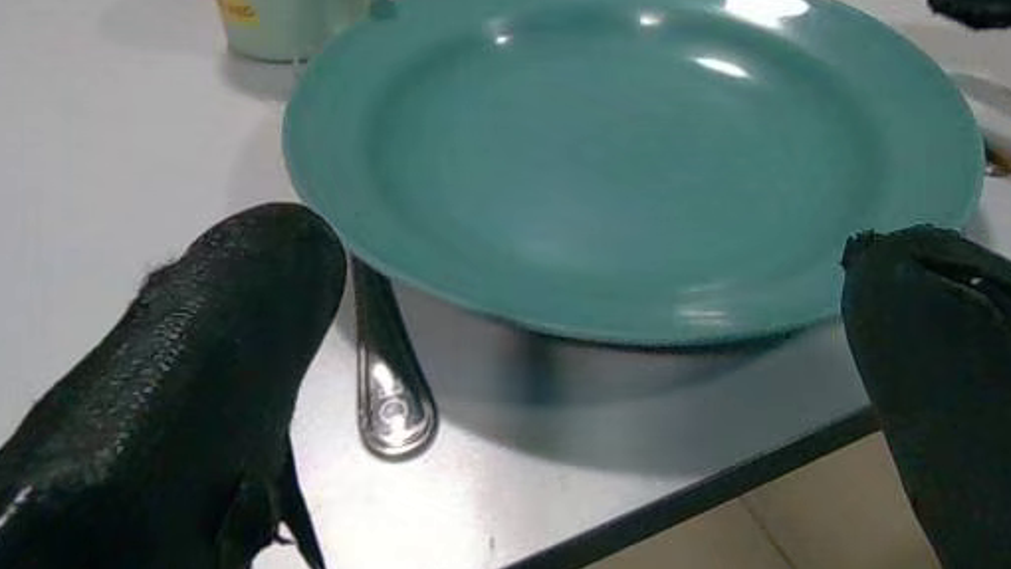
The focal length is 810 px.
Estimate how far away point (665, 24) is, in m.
0.350
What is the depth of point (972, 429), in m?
0.074
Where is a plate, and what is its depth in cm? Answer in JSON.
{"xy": [633, 143], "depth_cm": 30.2}
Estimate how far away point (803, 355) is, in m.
0.235
